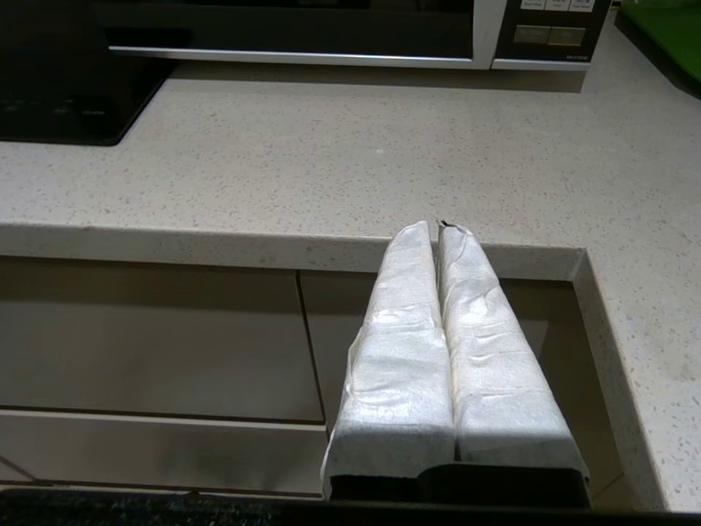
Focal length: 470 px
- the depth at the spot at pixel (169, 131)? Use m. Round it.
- Around 0.45 m.
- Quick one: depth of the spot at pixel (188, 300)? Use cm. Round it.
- Roughly 43 cm.
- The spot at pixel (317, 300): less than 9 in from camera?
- No
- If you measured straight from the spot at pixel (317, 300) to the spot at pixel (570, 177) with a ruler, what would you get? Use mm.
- That's roughly 236 mm.
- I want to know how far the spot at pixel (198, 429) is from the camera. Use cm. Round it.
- About 67 cm from the camera.
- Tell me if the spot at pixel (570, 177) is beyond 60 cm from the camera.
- No
